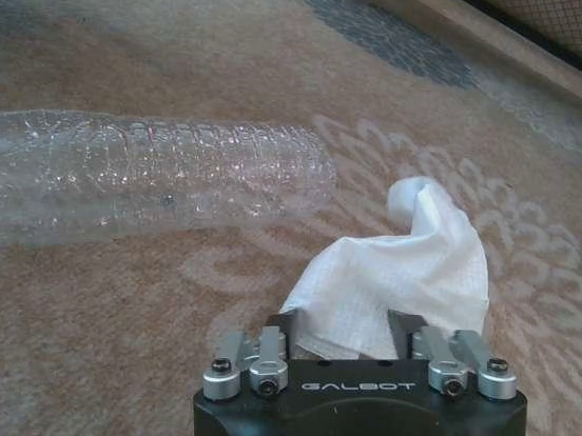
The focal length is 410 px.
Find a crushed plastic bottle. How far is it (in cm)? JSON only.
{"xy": [79, 176], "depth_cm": 18.7}
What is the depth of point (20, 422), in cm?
15.2
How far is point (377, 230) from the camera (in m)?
0.33
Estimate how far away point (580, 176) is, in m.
0.65
